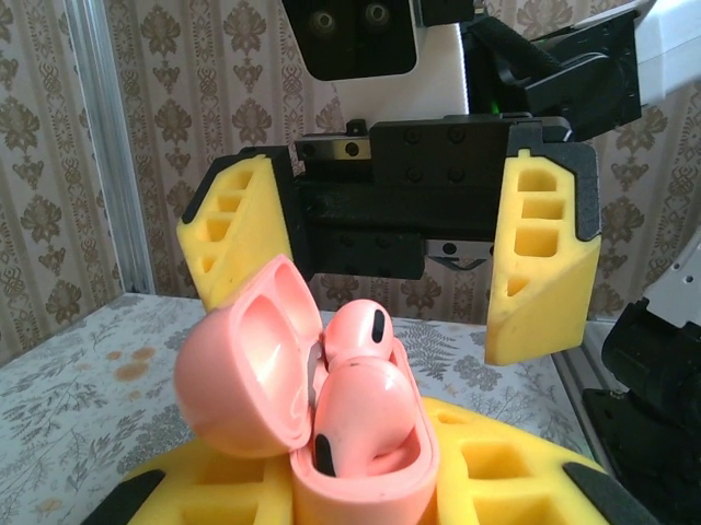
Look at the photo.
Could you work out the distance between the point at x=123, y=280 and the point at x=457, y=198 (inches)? about 31.4 inches
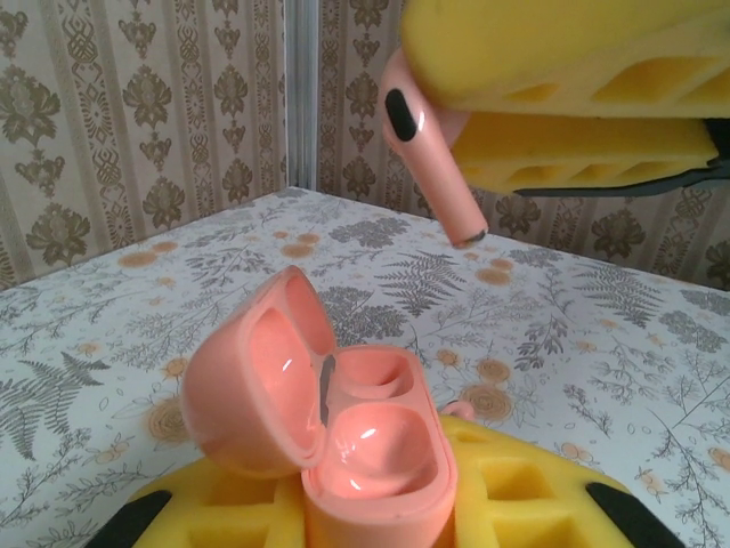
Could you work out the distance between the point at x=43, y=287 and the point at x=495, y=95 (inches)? about 20.2 inches
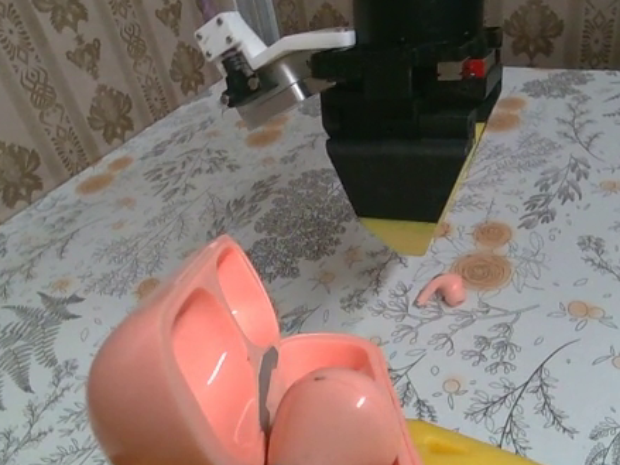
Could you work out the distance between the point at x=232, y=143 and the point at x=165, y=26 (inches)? about 9.3 inches
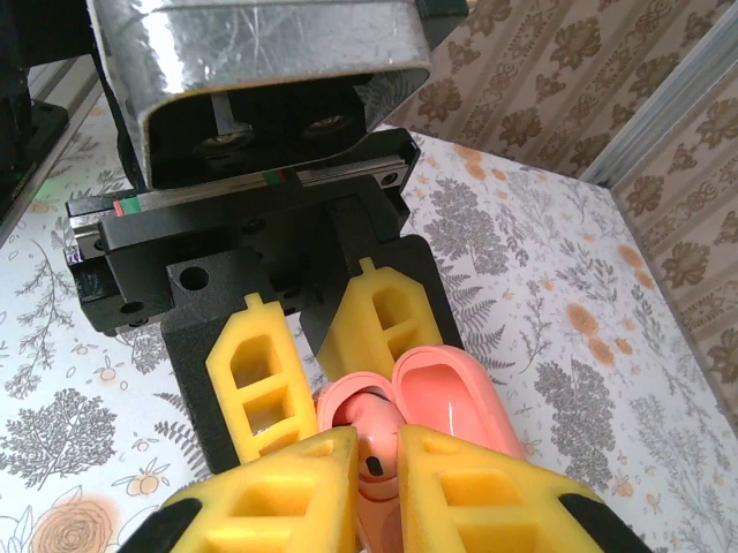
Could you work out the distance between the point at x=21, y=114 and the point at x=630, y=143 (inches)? about 30.8 inches
